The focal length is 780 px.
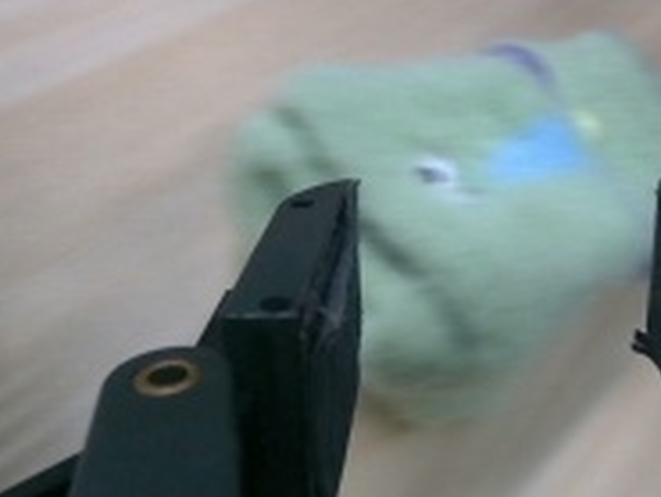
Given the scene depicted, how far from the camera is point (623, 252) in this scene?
0.482 ft

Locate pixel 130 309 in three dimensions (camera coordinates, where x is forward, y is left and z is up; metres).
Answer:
(0.175, 0.041, -0.012)

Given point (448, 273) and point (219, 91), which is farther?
point (219, 91)

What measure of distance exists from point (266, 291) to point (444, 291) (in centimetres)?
6.9

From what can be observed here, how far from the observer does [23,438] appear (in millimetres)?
158

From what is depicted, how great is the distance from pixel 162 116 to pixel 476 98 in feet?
0.28

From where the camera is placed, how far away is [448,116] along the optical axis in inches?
6.09

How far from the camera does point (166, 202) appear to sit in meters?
0.19

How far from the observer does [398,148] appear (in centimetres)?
15.1

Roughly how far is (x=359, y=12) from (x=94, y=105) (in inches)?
3.31

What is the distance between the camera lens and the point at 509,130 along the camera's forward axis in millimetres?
155

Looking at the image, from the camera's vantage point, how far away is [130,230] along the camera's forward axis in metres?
0.18

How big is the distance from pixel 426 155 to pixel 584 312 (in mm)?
68

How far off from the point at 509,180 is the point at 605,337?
61 millimetres

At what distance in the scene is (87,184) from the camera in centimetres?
19.0

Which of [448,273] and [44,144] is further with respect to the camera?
[44,144]

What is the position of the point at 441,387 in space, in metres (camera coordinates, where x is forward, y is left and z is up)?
(0.152, -0.022, -0.027)

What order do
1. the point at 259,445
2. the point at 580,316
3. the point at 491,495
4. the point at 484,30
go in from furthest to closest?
the point at 484,30, the point at 580,316, the point at 491,495, the point at 259,445

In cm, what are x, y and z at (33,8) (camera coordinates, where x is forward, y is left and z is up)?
(21.8, 7.9, 6.5)

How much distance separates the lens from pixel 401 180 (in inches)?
5.77

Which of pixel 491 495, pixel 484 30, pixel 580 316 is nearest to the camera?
pixel 491 495

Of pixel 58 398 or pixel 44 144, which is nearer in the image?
pixel 58 398
